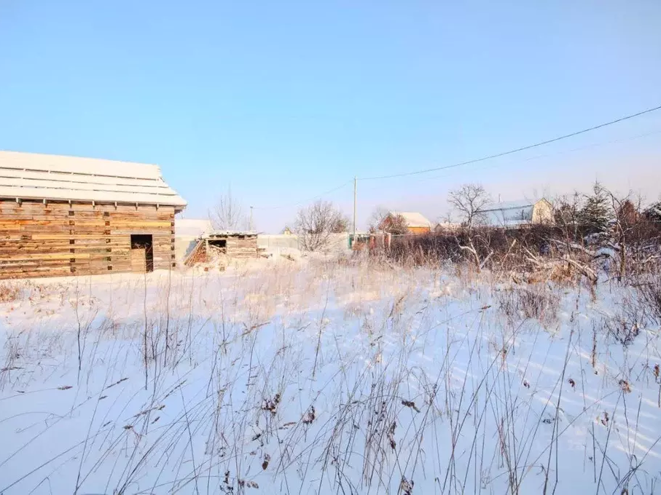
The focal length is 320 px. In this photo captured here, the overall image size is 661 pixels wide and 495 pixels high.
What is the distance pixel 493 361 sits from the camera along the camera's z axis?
3.00 m

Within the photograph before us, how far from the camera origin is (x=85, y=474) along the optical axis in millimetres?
1830

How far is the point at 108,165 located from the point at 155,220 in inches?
151

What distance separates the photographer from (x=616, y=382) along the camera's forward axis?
8.72 feet

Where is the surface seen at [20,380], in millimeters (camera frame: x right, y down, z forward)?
(-2973, 1276, 3025)

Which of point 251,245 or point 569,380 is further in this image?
point 251,245

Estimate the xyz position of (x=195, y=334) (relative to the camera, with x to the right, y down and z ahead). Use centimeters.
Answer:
(-178, 115, 421)

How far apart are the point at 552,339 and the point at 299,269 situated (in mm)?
7501

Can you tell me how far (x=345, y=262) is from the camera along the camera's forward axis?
36.0 ft

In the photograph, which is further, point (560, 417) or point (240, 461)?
point (560, 417)

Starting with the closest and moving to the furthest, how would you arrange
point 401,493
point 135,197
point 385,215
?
point 401,493
point 135,197
point 385,215

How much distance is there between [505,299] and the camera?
492 centimetres

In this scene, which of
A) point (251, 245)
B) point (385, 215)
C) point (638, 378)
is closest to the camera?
point (638, 378)

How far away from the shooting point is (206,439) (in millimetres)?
2136

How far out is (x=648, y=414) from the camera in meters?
2.27

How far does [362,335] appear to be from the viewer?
13.0ft

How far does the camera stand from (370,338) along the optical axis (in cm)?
380

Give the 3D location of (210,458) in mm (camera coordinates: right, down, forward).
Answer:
(-666, 1179, 1774)

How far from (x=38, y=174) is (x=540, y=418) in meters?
17.7

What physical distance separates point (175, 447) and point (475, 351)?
2846 mm

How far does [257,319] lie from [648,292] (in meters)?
5.29

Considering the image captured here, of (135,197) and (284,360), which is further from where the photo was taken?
(135,197)

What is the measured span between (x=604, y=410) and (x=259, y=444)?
2.43m
